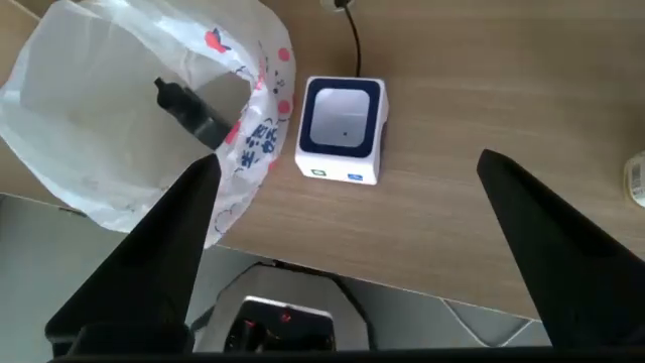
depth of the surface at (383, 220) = 0.40 metres
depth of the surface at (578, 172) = 0.36 metres
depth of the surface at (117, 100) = 0.45 metres
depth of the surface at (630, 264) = 0.07 metres
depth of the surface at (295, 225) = 0.42 metres
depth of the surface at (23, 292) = 1.35 metres
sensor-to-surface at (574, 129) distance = 0.38 metres
